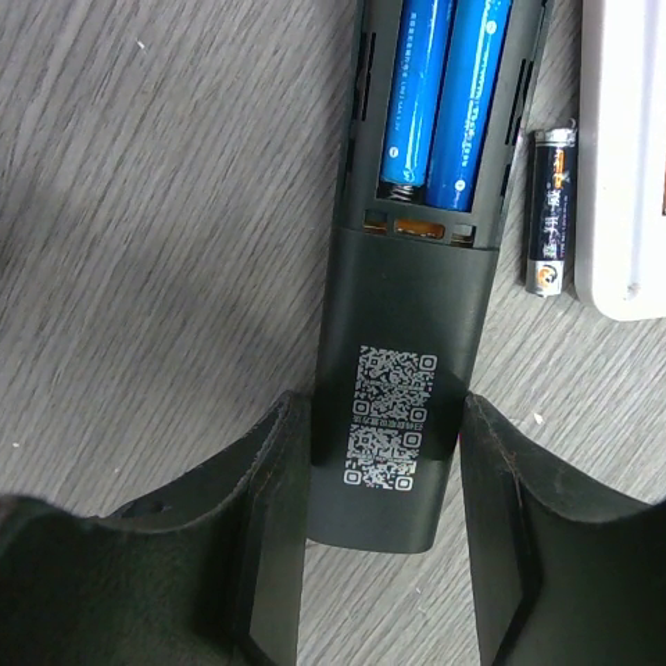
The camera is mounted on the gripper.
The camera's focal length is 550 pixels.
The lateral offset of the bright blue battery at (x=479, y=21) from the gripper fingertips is 20 mm to the right.
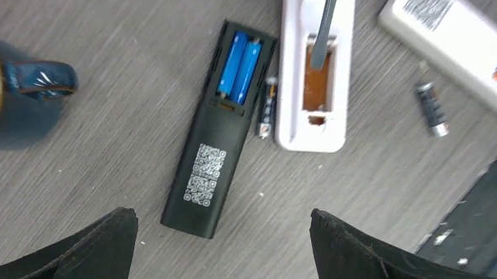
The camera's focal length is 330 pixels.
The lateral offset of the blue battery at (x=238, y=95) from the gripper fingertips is 10 mm to the right.
